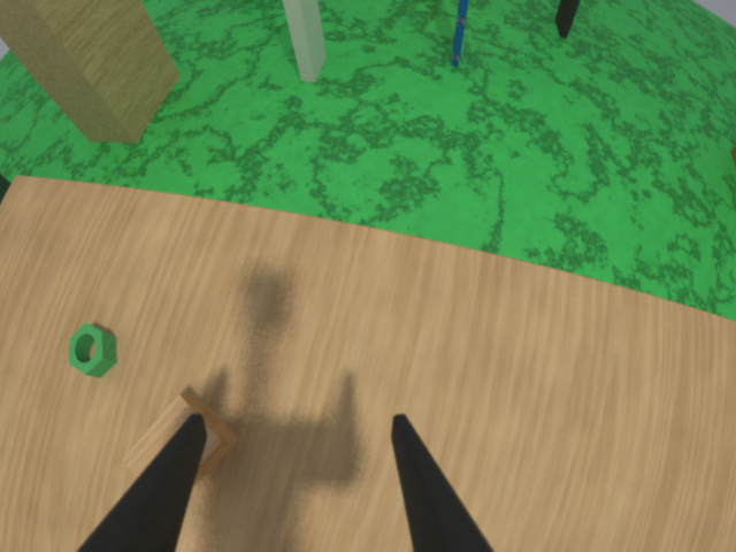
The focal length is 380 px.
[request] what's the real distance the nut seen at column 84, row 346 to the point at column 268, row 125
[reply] Just about 142 cm.
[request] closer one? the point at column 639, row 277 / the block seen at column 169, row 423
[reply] The block seen at column 169, row 423 is the nearer one.
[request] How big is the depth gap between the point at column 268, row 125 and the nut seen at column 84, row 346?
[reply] Around 122 cm, I think.
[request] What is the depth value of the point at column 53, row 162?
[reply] The depth is 148 cm.
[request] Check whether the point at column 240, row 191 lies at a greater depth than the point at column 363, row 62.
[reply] No.
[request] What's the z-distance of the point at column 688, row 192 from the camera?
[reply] Approximately 135 cm.
